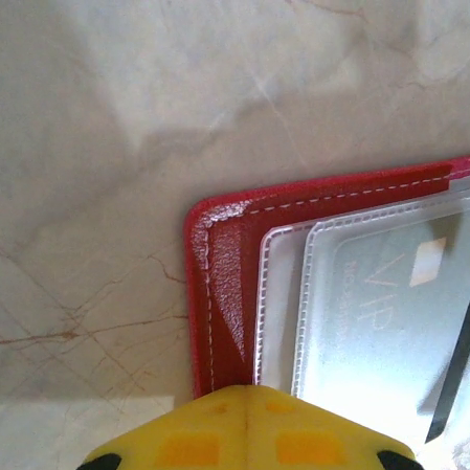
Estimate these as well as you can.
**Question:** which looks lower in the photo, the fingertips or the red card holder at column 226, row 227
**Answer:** the fingertips

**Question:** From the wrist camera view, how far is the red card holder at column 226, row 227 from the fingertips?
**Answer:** approx. 45 millimeters

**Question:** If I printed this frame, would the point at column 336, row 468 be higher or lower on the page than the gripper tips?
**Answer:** lower

